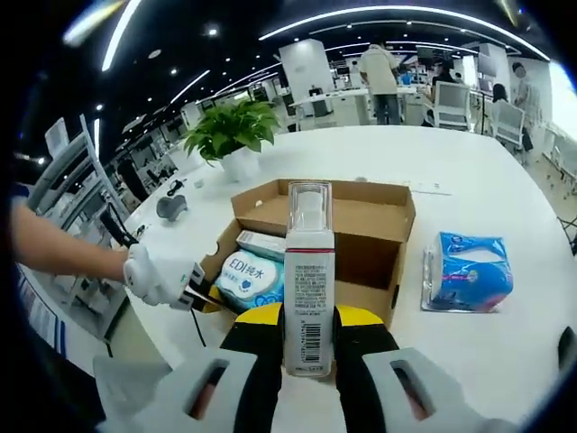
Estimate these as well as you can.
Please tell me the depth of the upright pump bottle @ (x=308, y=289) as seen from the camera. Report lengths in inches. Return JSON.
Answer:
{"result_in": 3.8}
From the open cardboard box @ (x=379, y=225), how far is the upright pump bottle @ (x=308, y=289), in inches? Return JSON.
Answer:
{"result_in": 7.7}
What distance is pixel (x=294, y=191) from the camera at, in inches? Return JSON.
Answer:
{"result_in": 4.4}
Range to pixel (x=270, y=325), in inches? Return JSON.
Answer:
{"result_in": 3.1}
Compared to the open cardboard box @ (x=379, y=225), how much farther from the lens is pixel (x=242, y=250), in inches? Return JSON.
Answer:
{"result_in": 3.1}
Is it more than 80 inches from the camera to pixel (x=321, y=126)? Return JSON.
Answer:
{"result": true}
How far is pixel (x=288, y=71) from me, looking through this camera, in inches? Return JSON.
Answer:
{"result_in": 160.9}
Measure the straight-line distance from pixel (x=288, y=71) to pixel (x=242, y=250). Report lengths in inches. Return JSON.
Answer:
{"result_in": 222.5}
